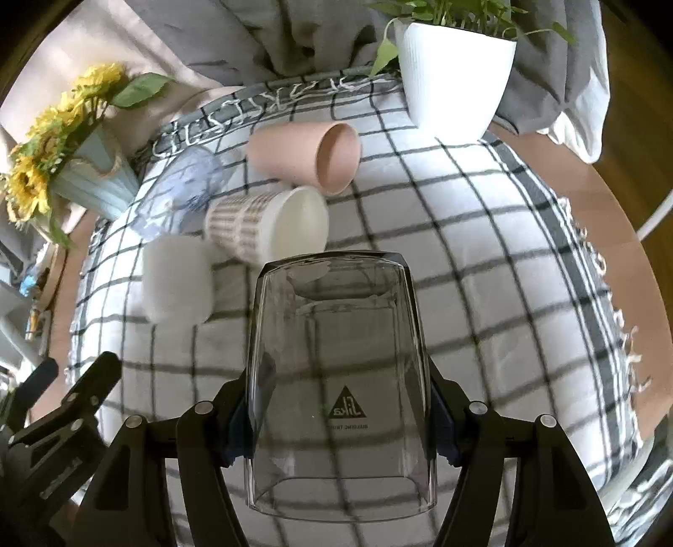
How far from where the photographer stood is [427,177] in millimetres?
237

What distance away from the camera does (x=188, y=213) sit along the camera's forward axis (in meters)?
0.243

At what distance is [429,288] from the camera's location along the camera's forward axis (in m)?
0.193

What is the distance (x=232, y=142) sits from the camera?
0.323 metres

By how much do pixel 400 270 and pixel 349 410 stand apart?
5.4cm

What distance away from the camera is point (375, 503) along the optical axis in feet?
0.439

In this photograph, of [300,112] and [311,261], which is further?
[300,112]

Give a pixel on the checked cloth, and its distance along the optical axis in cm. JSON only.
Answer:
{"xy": [484, 253], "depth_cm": 19.7}

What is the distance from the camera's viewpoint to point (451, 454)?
0.065m

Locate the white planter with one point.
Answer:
(454, 76)

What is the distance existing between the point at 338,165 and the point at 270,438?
0.798 feet

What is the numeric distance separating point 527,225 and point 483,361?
0.474 ft

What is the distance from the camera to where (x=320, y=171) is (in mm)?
236

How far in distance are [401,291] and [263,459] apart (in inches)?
3.10

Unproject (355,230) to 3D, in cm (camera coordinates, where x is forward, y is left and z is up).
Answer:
(22.3, -1.4, 5.1)

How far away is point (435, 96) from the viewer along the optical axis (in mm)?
212

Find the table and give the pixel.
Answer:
(589, 189)

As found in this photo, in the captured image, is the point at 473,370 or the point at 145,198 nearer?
the point at 473,370

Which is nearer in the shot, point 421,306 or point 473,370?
point 473,370

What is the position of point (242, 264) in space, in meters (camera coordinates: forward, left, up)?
(0.225, 0.089, 0.022)

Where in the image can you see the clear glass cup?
[339, 379]
